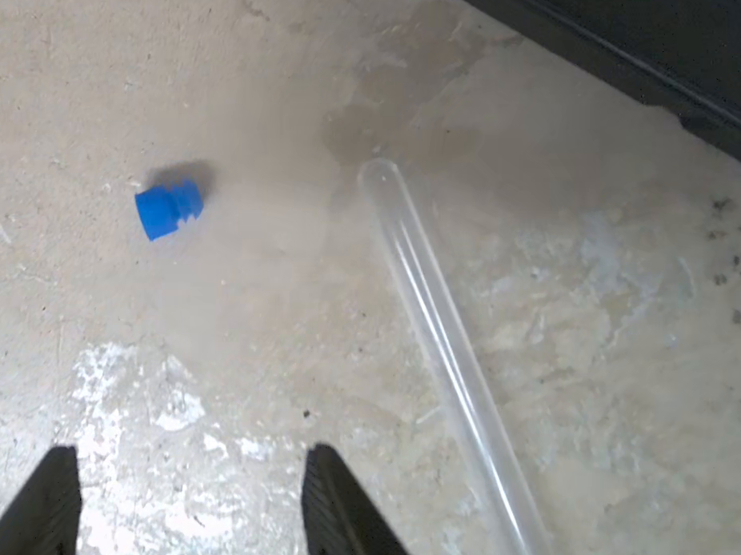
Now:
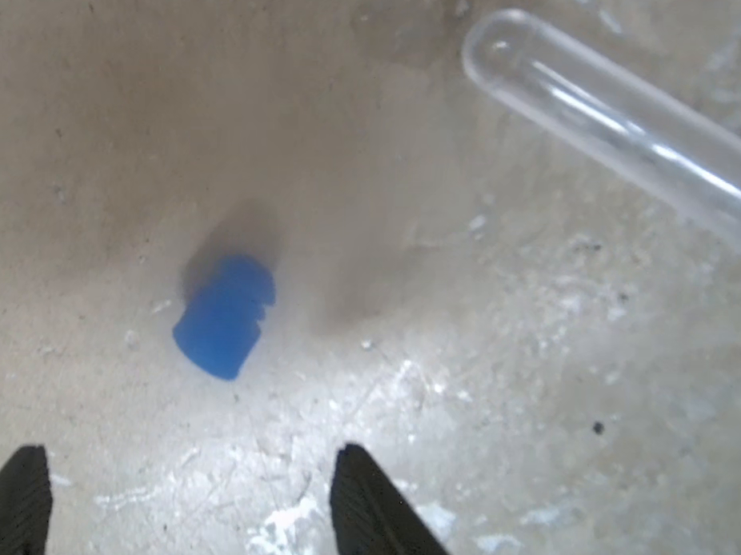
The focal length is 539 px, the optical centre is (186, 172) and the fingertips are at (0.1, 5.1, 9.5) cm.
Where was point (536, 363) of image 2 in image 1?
[298, 355]
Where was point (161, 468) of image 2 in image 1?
[67, 271]
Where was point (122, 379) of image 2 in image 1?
[84, 207]
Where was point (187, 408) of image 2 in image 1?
[107, 248]
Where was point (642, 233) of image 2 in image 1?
[388, 323]
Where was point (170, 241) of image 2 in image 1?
[163, 152]
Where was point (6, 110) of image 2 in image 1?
[130, 23]
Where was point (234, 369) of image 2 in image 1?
[152, 237]
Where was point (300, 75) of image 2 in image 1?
[283, 121]
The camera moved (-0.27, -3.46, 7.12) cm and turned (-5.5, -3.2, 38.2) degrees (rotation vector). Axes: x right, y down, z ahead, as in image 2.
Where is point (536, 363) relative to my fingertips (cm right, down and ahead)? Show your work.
In image 1: (298, 355)
Lens distortion: small
Without the rotation = (298, 355) rotated by (5.5, 3.2, -38.2) degrees = (398, 189)
Shift in y = 189 - 363 = -174 px
Pixels from centre = 189 - 172 = 17 px
Depth = (focal length * move down - pixels from centre * move ahead) / shift = (539 * (-3.46) - 17 * 7.12) / (-174) = (-1864.94 - 121.04) / (-174) = -1985.98 / (-174) = 11.4 cm
Right of the camera ~ 7.4 cm
Down from the camera ~ 3.8 cm
Offset = (right, down, depth) - fingertips = (7.4, 3.8, 11.4) - (0.1, 5.1, 9.5) = (7.3, -1.3, 1.9) cm
Between the fingers? no
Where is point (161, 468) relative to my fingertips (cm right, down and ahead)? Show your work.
In image 1: (67, 271)
Lens distortion: small
Without the rotation = (67, 271) rotated by (5.5, 3.2, -38.2) degrees = (166, 263)
Shift in y = 263 - 468 = -205 px
Pixels from centre = 263 - 172 = 91 px
Depth = (focal length * move down - pixels from centre * move ahead) / shift = (539 * (-3.46) - 91 * 7.12) / (-205) = (-1864.94 - 647.92) / (-205) = -2512.86 / (-205) = 12.3 cm
Right of the camera ~ -0.6 cm
Down from the camera ~ 6.4 cm
Offset = (right, down, depth) - fingertips = (-0.6, 6.4, 12.3) - (0.1, 5.1, 9.5) = (-0.7, 1.3, 2.8) cm
Between the fingers? no
